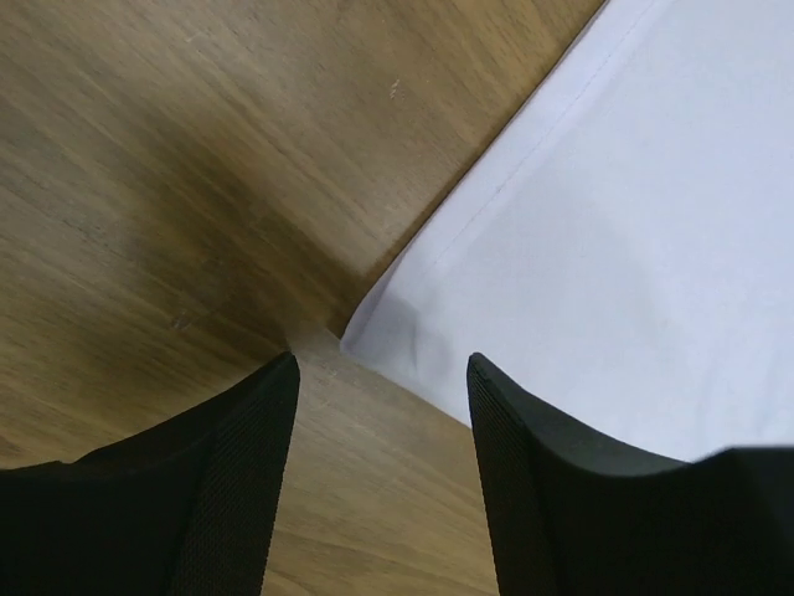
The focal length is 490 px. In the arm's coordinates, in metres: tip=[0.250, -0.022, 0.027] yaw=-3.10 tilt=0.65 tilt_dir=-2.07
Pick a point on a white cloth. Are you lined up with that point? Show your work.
White cloth: at (611, 255)
Spot straight below the gripper: (364, 346)
Offset right in the image ≈ 0.100 m
Offset up in the image ≈ 0.023 m
Image right, in the arm's axes = (cos(yaw), sin(yaw)) = (cos(-3.10), sin(-3.10)) = (-0.999, -0.042)
Image up, in the arm's axes = (-sin(yaw), cos(yaw)) = (0.042, -0.999)
Move = offset right × image right + offset up × image up = 0.100 × (-0.999, -0.042) + 0.023 × (0.042, -0.999) = (-0.099, -0.027) m
Goal = tip + move = (0.250, -0.022) + (-0.099, -0.027) = (0.151, -0.049) m
Distance to move = √((-0.099)² + (-0.027)²) = 0.103 m
Lined up (within 0.02 m)? 0.103 ≥ 0.02, so no
